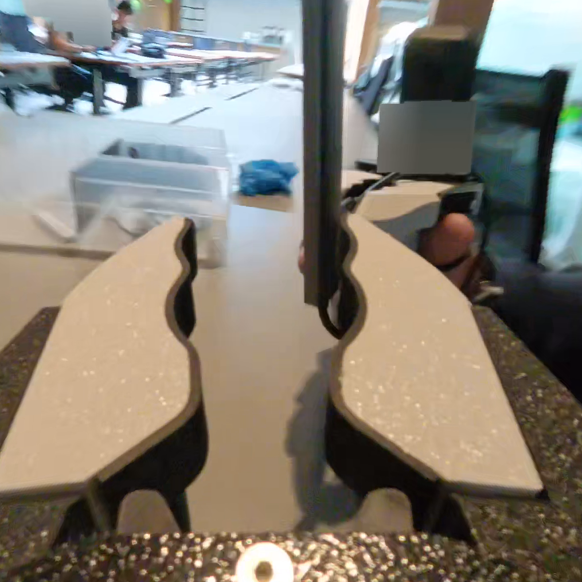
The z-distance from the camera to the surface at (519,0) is 4.070 m.
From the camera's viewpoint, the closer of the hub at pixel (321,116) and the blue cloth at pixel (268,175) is the hub.
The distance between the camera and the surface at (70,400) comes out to 0.072 m.
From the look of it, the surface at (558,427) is 0.072 m from the camera.
